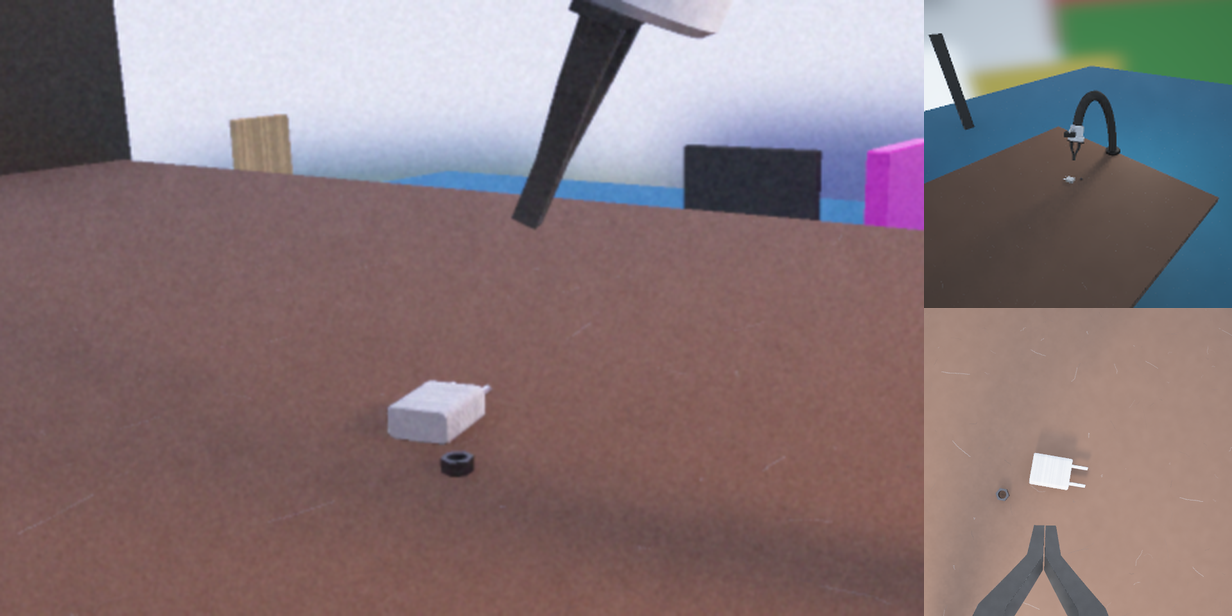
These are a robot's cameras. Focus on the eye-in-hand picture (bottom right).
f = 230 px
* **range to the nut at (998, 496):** 23.2 cm
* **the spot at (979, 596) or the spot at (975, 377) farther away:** the spot at (975, 377)
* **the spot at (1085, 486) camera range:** 24.5 cm
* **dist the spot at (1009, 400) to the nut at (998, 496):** 11.2 cm
